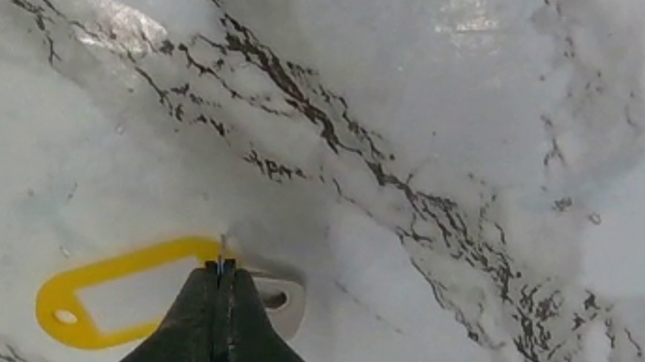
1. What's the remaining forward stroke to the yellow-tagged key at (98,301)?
Close to 0.7 cm.
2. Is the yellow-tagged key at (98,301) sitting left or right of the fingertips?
Left, no doubt.
